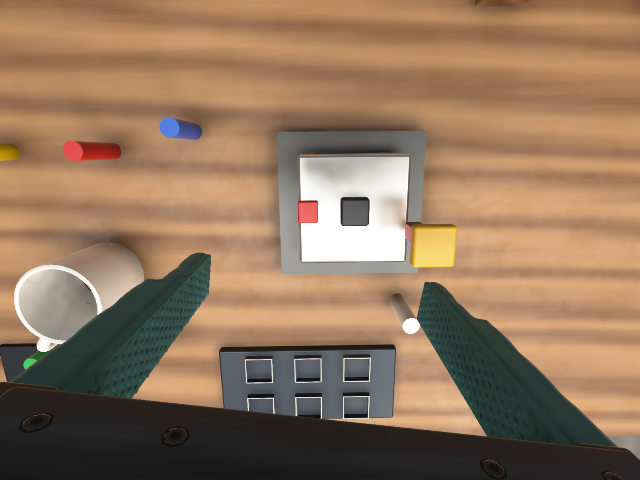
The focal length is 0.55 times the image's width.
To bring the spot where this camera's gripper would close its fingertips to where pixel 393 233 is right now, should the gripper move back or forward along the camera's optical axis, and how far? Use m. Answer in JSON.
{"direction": "forward", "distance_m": 0.163}

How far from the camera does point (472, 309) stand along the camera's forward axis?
1.470 feet

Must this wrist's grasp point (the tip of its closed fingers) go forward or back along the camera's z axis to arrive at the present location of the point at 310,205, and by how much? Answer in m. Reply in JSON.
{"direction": "forward", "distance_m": 0.144}

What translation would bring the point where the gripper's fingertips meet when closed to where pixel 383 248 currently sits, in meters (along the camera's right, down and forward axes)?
(0.068, -0.018, 0.167)

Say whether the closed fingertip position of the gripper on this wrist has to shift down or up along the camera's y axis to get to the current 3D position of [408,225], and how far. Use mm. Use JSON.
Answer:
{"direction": "up", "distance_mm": 41}

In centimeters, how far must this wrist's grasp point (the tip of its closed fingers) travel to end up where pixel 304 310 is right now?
24.6

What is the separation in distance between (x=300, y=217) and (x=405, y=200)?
4.20 inches

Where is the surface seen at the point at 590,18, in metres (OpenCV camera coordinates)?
(0.279, -0.228, 0.372)

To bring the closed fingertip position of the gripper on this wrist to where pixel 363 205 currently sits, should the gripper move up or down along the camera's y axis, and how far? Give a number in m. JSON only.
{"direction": "up", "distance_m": 0.060}

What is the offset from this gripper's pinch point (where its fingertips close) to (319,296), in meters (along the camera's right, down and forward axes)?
(0.001, 0.042, 0.234)

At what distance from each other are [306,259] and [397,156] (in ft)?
0.45

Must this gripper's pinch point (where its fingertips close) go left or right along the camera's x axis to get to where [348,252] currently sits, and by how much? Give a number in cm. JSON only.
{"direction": "right", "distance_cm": 3.1}

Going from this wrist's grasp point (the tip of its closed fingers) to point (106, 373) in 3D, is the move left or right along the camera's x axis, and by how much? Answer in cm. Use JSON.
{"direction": "left", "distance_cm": 5.7}

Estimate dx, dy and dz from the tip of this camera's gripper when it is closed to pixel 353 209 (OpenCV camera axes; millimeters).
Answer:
(34, -57, 142)

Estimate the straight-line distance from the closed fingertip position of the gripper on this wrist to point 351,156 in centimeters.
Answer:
18.3

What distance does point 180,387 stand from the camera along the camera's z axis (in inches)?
18.41

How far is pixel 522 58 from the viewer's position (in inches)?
14.96

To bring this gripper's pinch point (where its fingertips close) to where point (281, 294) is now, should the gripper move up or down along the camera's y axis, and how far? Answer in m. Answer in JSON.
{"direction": "down", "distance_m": 0.039}

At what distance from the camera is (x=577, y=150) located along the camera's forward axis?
1.325 feet

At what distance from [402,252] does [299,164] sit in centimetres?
13.8
